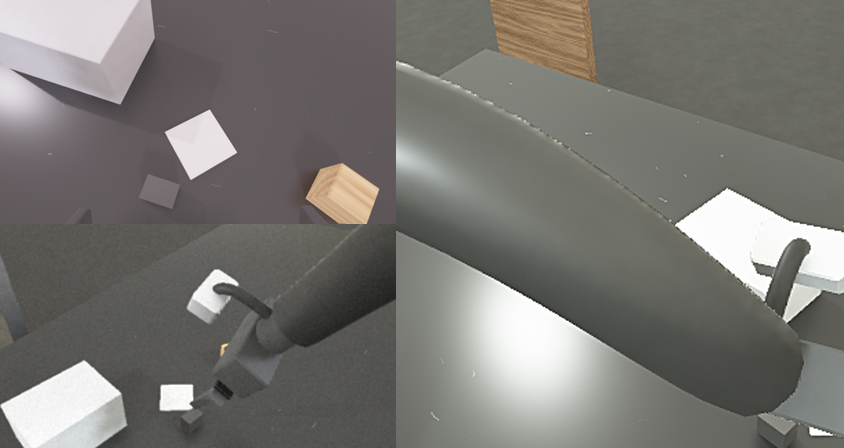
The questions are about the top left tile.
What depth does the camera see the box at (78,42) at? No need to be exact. That's 7 inches.
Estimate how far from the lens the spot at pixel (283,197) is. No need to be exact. About 9 inches from the camera.
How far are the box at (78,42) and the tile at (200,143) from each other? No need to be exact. Best guess: 6 inches.
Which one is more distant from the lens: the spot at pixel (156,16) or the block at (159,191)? The spot at pixel (156,16) is further away.
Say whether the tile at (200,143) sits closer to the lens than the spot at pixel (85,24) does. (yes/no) No
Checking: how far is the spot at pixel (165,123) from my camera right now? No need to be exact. About 9 inches.
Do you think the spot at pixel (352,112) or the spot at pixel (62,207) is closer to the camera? The spot at pixel (62,207) is nearer the lens.
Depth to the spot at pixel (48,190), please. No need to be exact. The camera is 8 inches from the spot at pixel (48,190).
